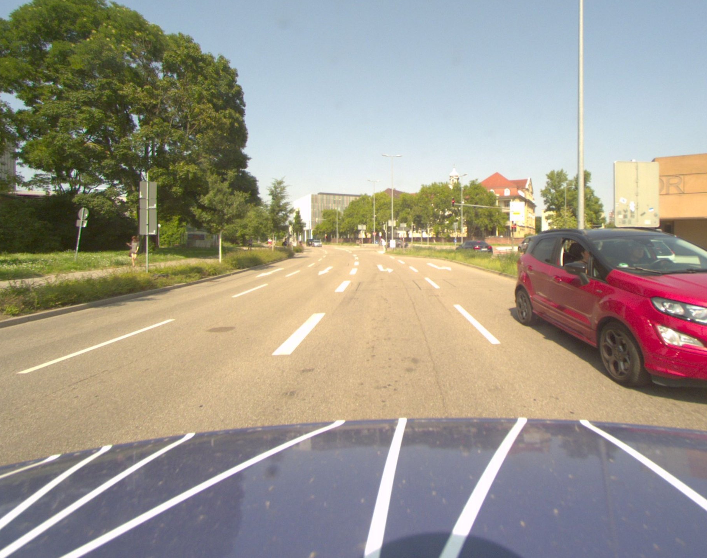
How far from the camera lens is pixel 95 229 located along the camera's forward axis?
35593 mm

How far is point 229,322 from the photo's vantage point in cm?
825

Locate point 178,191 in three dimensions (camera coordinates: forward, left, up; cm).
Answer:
(2509, 1147, 594)

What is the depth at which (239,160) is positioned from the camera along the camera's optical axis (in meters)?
29.2

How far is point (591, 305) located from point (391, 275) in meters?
12.6

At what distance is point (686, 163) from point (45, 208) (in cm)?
5094

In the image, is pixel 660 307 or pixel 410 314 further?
pixel 410 314

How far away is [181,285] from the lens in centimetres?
1449

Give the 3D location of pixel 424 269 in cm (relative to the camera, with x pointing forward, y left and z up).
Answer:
(1845, -388, 53)

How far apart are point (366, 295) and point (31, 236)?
1198 inches

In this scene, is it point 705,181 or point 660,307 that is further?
point 705,181

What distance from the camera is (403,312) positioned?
7.95 metres

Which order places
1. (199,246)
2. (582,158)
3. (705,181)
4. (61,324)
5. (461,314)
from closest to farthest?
(461,314) → (61,324) → (582,158) → (705,181) → (199,246)

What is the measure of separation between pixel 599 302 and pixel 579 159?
838cm

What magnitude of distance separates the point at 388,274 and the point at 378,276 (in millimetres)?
1088

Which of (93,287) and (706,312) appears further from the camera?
(93,287)

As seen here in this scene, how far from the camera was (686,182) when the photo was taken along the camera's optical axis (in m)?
22.3

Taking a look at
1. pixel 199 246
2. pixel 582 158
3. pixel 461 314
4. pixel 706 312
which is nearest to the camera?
pixel 706 312

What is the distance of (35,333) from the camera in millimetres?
8111

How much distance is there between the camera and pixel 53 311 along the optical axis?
9.61 meters

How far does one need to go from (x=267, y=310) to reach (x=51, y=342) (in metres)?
3.82

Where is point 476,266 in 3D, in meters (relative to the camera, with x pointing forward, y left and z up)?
(17.16, -6.30, 0.62)

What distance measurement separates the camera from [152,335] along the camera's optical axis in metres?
7.42
